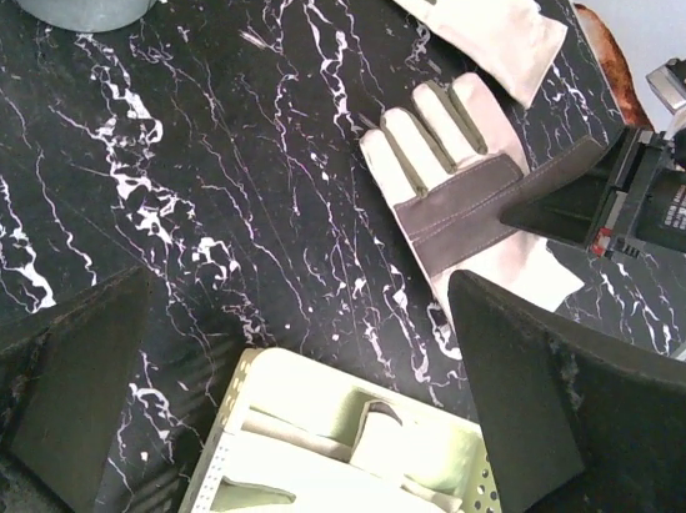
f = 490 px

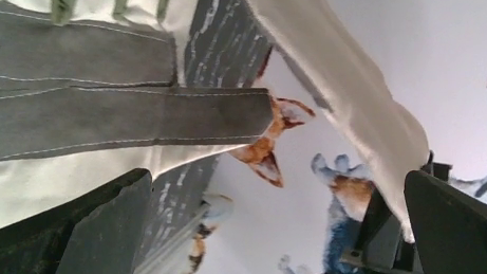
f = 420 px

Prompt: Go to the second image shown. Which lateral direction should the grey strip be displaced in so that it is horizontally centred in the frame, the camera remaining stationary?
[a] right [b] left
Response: a

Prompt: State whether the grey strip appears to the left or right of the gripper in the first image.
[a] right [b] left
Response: a

